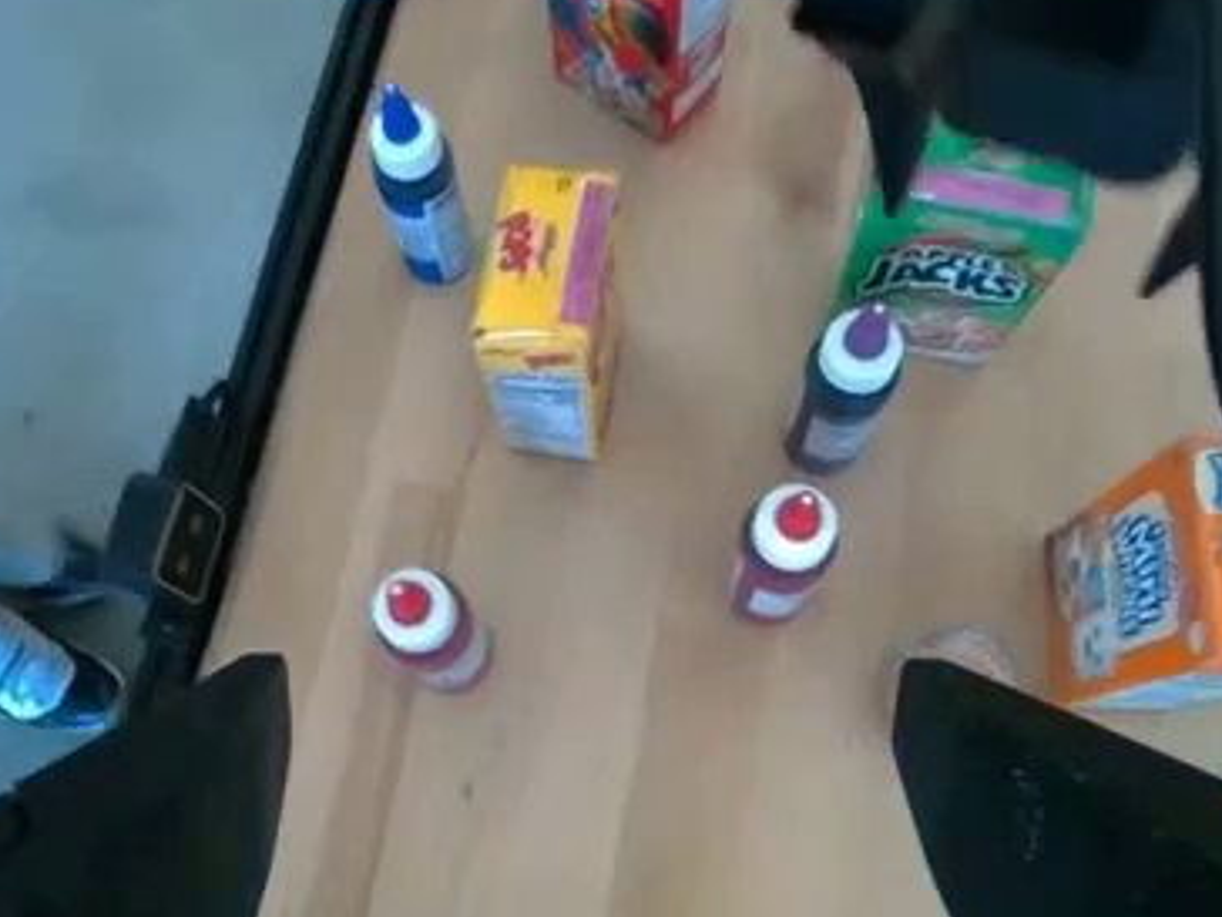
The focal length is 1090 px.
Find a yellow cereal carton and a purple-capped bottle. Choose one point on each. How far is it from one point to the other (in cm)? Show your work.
Yellow cereal carton: at (548, 307), depth ~ 37.2 cm
Purple-capped bottle: at (854, 364), depth ~ 38.5 cm
Offset across the image ~ 11.0 cm
Depth offset = 38.5 - 37.2 = 1.3 cm
Distance = sqrt(offset across the image**2 + depth offset**2) = sqrt(11.0**2 + 1.3**2) = 11.1 cm
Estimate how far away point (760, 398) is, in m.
0.486
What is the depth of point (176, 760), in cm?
8.0
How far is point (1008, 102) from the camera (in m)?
0.195
